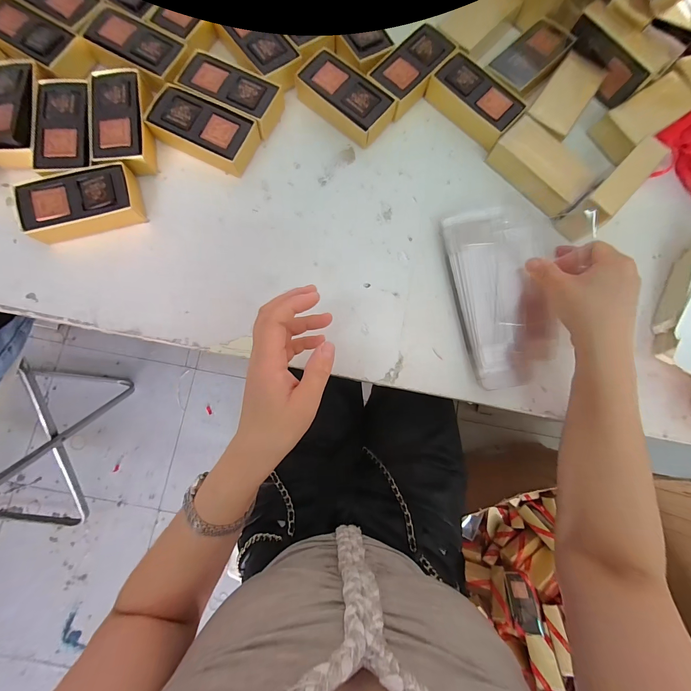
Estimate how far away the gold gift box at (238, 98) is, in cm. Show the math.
Opposite edges: (189, 58), (279, 119)
Real size ≈ 13.4 cm
Size in pixels = √((279 - 189)² + (119 - 58)²) = 109 px
Focal length ≈ 310 px
Distance from the camera = focal length × real size / size in pixels = 310 × 13.4 / 109 = 38.1 cm
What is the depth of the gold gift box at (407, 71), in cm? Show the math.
Opposite edges: (427, 24), (394, 120)
Real size ≈ 13.0 cm
Size in pixels = √((427 - 394)² + (120 - 24)²) = 102 px
Distance from the camera = focal length × real size / size in pixels = 310 × 13.0 / 102 = 39.5 cm
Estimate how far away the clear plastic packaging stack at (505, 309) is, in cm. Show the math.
Opposite edges: (486, 208), (522, 384)
Real size ≈ 20.7 cm
Size in pixels = √((522 - 486)² + (384 - 208)²) = 180 px
Distance from the camera = focal length × real size / size in pixels = 310 × 20.7 / 180 = 35.6 cm
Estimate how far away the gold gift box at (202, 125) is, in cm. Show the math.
Opposite edges: (151, 104), (254, 154)
Real size ≈ 13.6 cm
Size in pixels = √((254 - 151)² + (154 - 104)²) = 114 px
Distance from the camera = focal length × real size / size in pixels = 310 × 13.6 / 114 = 37.0 cm
